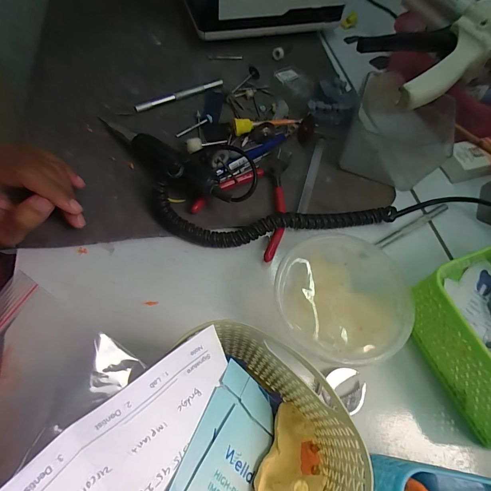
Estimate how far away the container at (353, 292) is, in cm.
25.5
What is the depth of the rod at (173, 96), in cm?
38.4
